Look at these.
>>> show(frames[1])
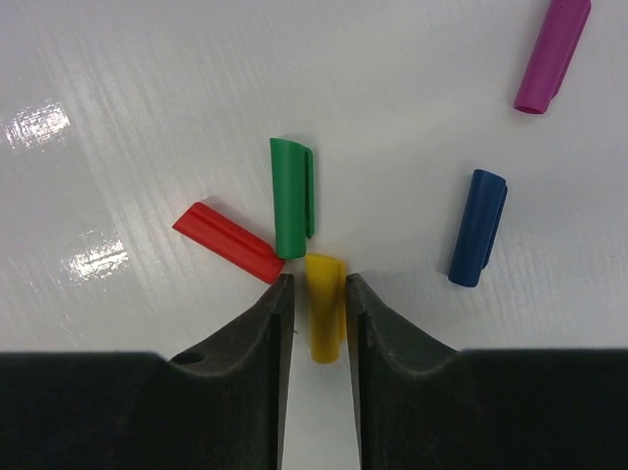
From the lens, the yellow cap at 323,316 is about 6 in away.
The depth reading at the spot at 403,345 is 3 in.
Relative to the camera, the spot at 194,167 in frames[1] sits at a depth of 6 in.
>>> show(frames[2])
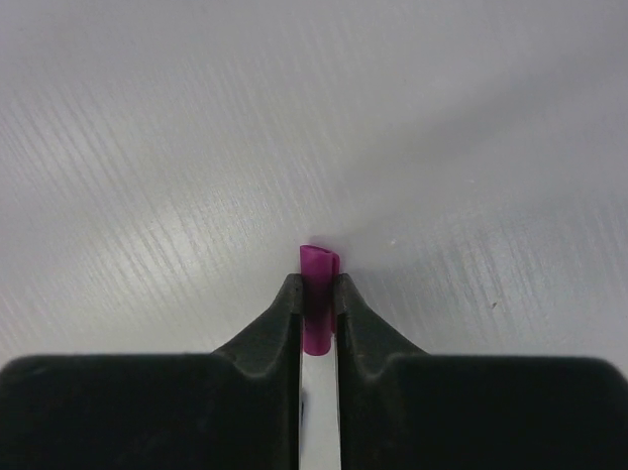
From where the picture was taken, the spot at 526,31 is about 5 in away.
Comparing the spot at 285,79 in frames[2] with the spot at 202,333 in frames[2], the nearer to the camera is the spot at 285,79 in frames[2].
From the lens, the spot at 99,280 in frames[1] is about 6 in away.
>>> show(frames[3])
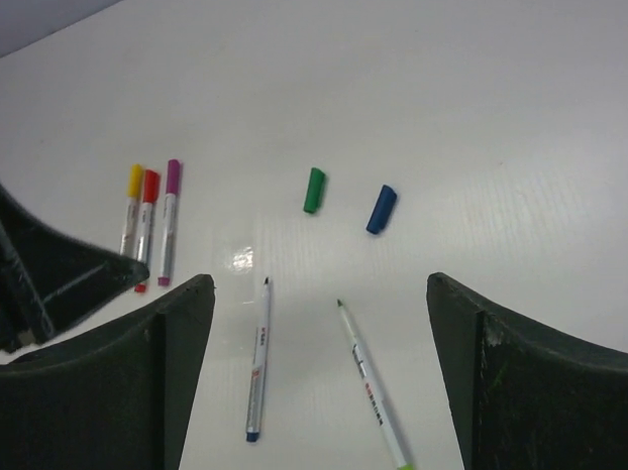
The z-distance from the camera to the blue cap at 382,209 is 13 in.
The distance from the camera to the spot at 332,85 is 16 in.
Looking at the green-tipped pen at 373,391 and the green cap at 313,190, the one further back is the green cap.
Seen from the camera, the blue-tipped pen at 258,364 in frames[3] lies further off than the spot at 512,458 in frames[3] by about 10 in.
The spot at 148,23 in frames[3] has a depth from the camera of 22 in.
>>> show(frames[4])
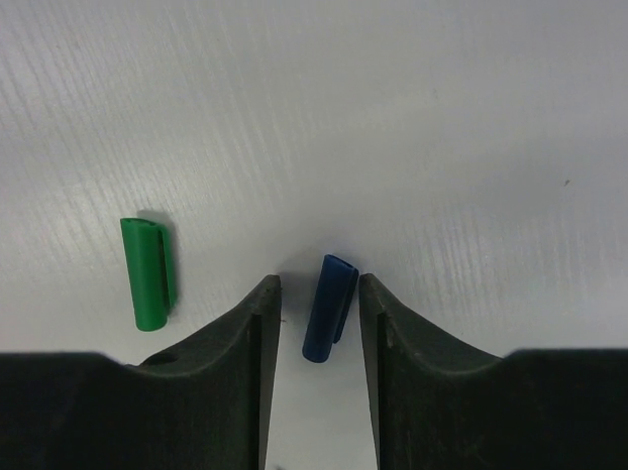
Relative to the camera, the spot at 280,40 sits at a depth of 5 in.
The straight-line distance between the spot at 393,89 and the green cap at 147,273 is 4 in.
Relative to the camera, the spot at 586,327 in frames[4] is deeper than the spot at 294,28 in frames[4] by 1 in.
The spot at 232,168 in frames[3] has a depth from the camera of 16 in.
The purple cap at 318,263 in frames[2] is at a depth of 6 in.
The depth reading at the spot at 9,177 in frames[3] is 23 in.
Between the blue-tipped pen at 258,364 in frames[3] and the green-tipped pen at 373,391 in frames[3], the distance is 4 in.
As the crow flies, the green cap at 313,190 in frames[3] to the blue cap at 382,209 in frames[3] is 3 in.
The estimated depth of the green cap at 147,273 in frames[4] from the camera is 5 in.
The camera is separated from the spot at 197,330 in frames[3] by 5 in.
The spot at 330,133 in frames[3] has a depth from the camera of 15 in.
